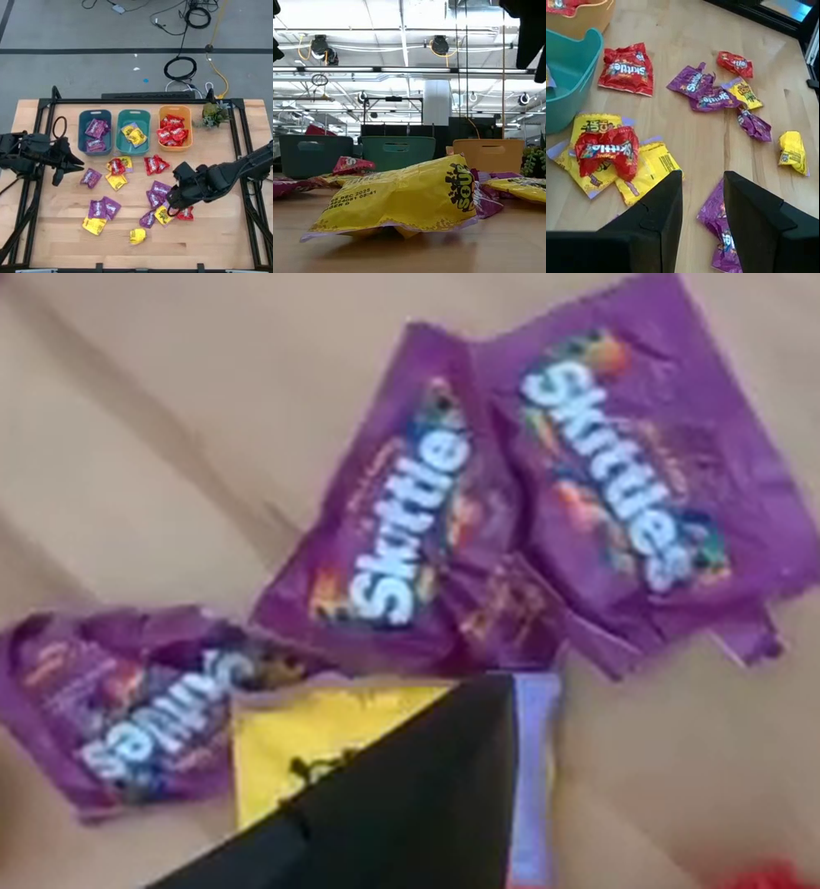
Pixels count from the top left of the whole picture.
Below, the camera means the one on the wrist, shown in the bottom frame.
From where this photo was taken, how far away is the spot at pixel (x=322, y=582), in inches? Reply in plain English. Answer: The range from the camera to the spot at pixel (x=322, y=582) is 9.7 inches.
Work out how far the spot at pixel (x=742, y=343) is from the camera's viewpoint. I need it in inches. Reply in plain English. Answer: The range from the camera to the spot at pixel (x=742, y=343) is 9.3 inches.
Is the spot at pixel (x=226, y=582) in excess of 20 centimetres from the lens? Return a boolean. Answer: true
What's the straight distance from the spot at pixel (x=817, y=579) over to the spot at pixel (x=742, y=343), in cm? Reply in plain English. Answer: The estimated distance from the spot at pixel (x=742, y=343) to the spot at pixel (x=817, y=579) is 5.7 centimetres.
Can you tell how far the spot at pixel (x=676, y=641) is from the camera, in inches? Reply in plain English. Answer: The spot at pixel (x=676, y=641) has a depth from the camera of 9.2 inches.
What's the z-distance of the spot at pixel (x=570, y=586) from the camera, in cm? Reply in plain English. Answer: From the viewpoint of this photo, the spot at pixel (x=570, y=586) is 23.2 centimetres away.
